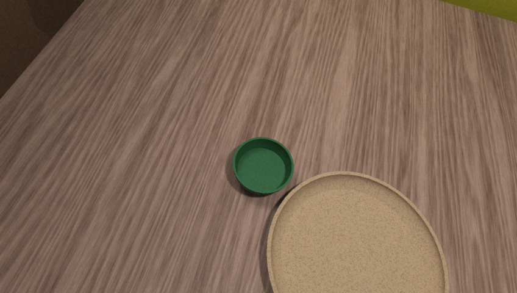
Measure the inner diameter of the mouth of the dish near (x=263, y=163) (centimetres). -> 6.0cm
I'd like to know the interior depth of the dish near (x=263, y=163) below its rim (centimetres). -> 1.5cm
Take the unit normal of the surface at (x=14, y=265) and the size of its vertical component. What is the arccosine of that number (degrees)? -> 0°
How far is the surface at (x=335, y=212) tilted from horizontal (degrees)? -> 0°
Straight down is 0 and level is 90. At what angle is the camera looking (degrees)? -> 29°
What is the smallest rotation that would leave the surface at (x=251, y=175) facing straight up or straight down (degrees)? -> 0°
